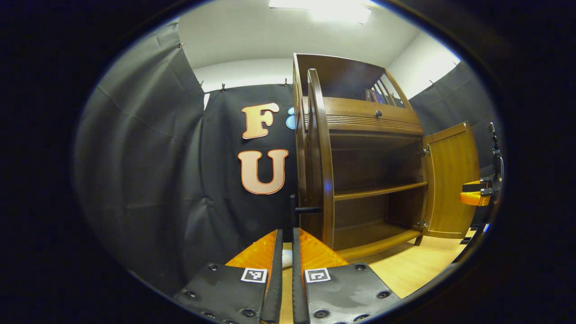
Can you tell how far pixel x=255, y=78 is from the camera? Pixel x=255, y=78 sits about 103.8cm away.
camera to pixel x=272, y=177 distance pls 93.7cm.
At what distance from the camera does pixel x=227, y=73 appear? Maybe 102.0cm.
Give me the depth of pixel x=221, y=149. I'd say 93.4cm.
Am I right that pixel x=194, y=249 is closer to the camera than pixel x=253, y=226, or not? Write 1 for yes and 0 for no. 1
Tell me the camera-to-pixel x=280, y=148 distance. 95.2cm, roughly.
